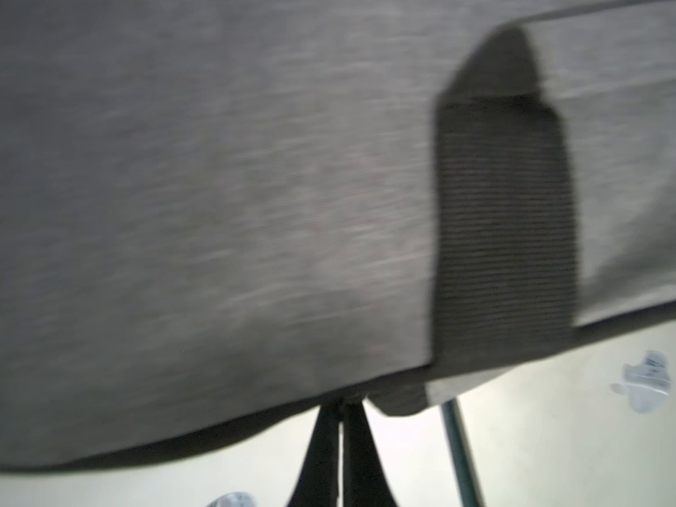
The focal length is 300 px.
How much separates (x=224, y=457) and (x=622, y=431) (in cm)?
20.5

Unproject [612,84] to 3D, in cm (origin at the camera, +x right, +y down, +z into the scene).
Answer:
(6.2, -3.6, 6.6)

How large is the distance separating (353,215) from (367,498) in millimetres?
54

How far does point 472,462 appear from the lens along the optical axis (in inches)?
5.90

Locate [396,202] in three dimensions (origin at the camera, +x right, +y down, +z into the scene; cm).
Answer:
(1.2, -1.0, 6.3)

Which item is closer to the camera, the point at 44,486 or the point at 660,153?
the point at 660,153

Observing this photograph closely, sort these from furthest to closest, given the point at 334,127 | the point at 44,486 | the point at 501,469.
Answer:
1. the point at 501,469
2. the point at 44,486
3. the point at 334,127

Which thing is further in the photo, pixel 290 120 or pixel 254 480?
pixel 254 480

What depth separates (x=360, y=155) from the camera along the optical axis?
6.3 cm

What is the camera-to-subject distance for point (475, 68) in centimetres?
6.5

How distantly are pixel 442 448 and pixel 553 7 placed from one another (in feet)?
0.530

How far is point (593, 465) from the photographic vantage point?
0.160 metres

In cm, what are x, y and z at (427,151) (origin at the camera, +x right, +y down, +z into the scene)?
(1.9, -2.1, 6.3)

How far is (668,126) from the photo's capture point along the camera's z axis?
0.066 meters

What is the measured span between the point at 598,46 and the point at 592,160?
0.025 metres

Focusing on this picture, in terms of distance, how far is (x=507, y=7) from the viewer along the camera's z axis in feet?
0.216

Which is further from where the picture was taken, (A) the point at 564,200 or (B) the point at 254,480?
(B) the point at 254,480

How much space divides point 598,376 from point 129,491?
8.92 inches

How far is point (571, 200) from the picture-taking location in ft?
0.213

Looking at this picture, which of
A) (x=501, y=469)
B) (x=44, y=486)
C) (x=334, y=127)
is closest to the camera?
(x=334, y=127)

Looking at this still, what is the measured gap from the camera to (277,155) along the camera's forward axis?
0.208 ft

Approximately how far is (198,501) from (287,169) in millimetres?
142

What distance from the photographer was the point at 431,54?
0.064 meters
